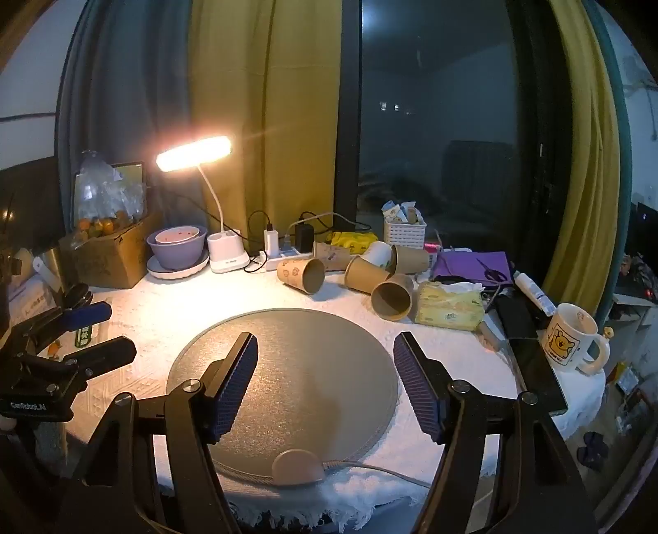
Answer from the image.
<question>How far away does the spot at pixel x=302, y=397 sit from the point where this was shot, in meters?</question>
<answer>0.275 m</answer>
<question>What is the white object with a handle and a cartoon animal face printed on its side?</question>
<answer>A mug</answer>
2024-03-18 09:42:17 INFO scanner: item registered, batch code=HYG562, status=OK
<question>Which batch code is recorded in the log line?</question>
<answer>The recorded batch code is HYG562.</answer>
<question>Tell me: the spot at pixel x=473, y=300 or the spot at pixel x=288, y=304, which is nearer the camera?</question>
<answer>The spot at pixel x=473, y=300</answer>
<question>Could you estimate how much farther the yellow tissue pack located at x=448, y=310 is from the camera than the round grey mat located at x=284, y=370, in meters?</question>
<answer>0.065 m</answer>
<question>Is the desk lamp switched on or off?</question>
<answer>Switched on</answer>
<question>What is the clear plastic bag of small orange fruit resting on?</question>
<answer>The bag is resting on a brown cardboard box.</answer>
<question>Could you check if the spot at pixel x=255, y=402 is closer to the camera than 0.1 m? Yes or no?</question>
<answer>No</answer>
